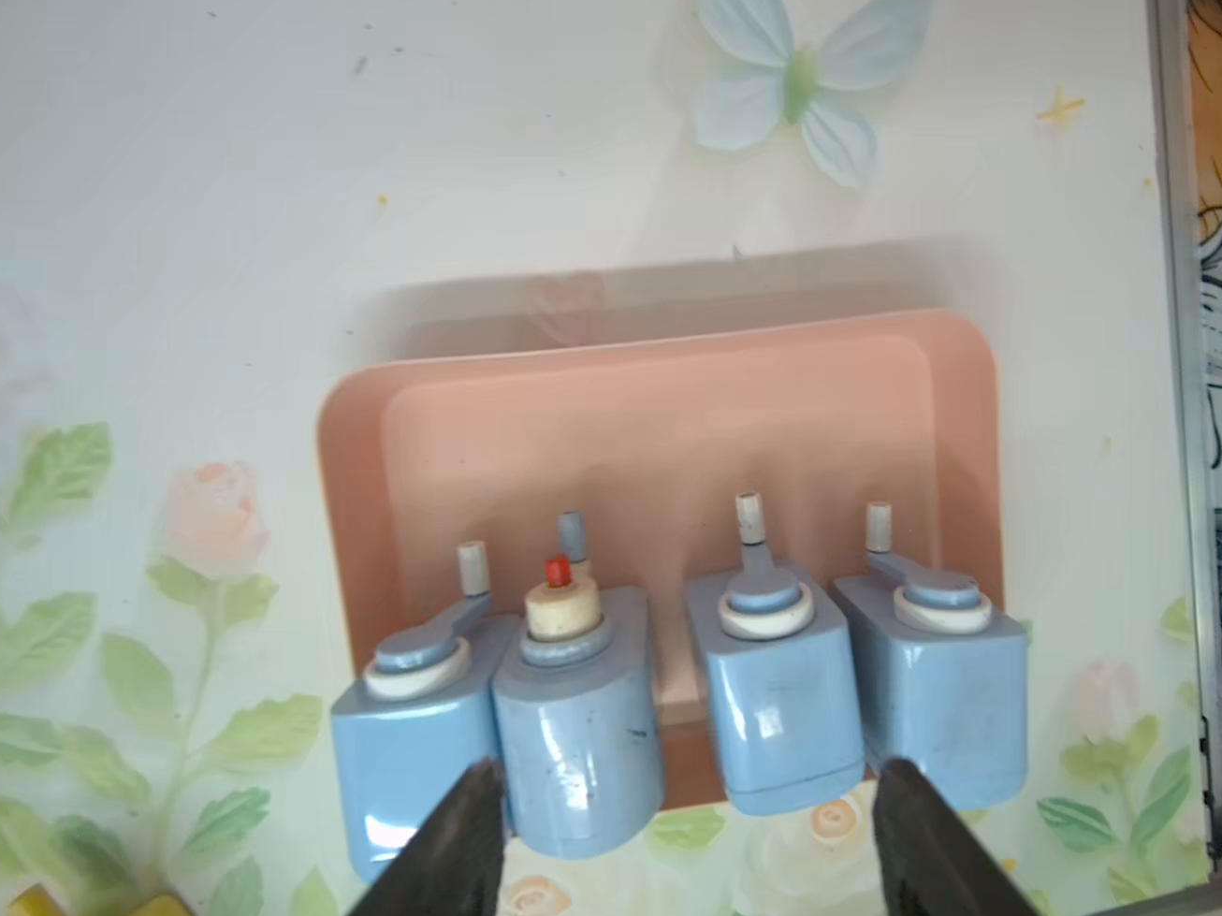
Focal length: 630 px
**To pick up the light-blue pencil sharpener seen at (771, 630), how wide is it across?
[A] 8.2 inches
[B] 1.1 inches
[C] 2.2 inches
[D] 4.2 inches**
[C]

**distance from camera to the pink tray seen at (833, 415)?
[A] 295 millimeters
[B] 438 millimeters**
[A]

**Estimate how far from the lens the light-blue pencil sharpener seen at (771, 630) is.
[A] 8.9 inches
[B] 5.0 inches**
[A]

